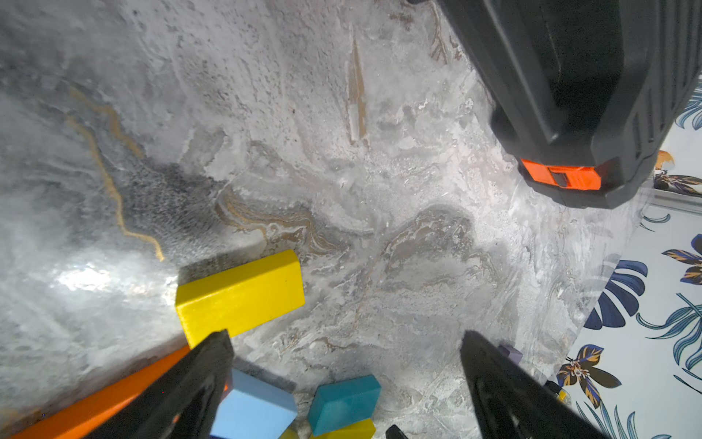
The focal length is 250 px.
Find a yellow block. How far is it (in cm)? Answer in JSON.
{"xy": [240, 297], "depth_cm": 12.5}
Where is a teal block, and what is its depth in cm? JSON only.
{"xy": [344, 401], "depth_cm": 19.5}
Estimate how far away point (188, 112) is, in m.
0.106
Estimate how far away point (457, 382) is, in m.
0.326
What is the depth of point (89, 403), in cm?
11.2
